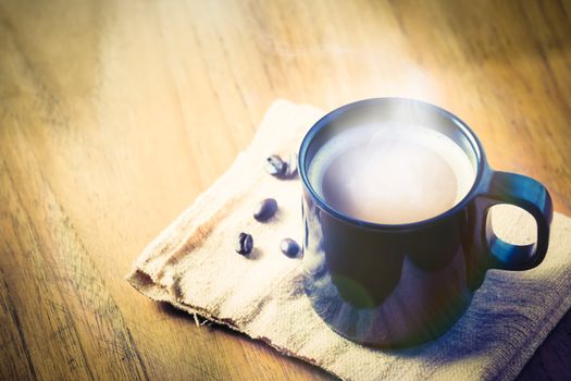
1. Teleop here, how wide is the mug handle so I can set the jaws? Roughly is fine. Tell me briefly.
The breadth of the mug handle is about 3 cm.
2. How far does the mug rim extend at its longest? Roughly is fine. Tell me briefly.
End to end, the mug rim spans about 9 cm.
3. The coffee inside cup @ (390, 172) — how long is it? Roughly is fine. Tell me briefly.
The actual length of the coffee inside cup @ (390, 172) is close to 8 cm.
